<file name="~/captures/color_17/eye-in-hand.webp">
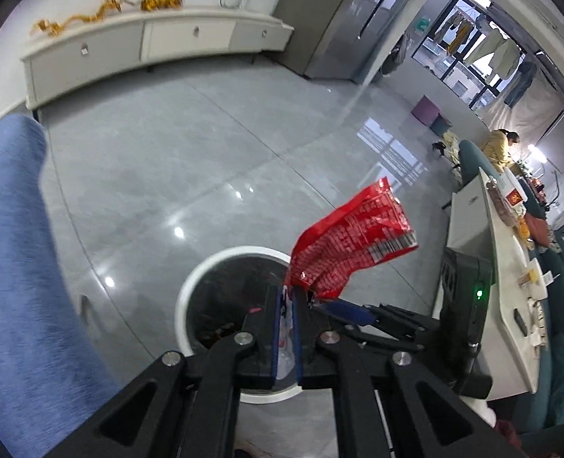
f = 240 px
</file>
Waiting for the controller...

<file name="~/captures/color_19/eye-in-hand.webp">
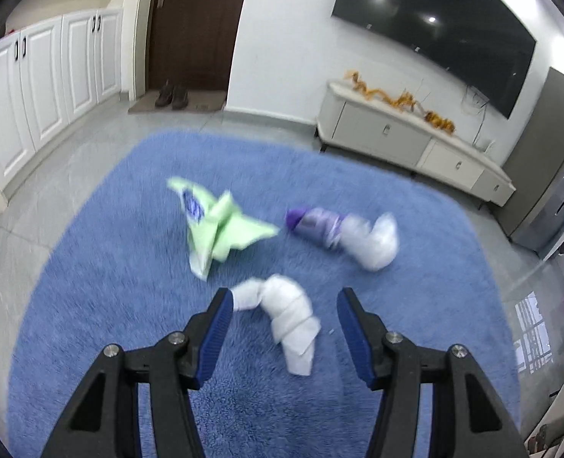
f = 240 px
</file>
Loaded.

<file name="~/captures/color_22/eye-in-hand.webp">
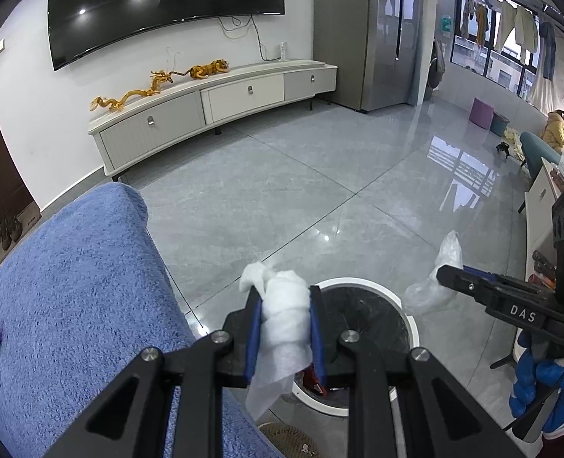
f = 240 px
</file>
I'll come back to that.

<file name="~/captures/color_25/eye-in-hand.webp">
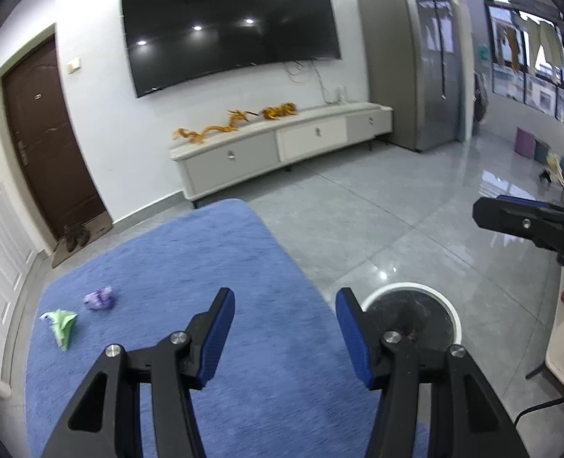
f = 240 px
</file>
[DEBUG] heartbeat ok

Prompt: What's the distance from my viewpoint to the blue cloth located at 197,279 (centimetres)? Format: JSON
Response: {"value_cm": 32.6}

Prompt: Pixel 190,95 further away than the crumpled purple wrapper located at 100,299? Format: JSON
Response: {"value": true}

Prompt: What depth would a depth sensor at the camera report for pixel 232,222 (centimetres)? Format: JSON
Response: {"value_cm": 42.6}

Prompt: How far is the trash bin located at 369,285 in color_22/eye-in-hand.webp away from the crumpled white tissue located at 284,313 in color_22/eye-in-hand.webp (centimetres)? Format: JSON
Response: {"value_cm": 35.6}

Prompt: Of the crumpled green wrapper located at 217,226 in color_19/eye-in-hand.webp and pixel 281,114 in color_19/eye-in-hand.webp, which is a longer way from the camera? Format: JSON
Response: {"value": "pixel 281,114 in color_19/eye-in-hand.webp"}

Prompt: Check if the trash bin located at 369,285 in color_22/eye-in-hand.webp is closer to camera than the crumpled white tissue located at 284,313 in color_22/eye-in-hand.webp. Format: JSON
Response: {"value": false}

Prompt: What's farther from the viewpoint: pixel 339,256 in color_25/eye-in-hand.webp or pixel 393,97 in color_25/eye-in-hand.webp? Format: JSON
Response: {"value": "pixel 393,97 in color_25/eye-in-hand.webp"}

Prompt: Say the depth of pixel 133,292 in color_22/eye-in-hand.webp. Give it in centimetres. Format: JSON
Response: {"value_cm": 18.0}

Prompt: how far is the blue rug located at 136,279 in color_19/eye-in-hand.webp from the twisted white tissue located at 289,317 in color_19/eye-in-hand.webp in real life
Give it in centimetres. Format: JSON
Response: {"value_cm": 12.7}

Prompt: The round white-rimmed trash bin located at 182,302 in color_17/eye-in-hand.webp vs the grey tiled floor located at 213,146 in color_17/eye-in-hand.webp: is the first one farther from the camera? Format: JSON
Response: {"value": false}

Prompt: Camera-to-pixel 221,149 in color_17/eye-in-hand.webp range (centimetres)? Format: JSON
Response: {"value_cm": 86.2}

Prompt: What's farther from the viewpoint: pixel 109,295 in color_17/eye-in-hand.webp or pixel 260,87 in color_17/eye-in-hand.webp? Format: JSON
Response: {"value": "pixel 260,87 in color_17/eye-in-hand.webp"}

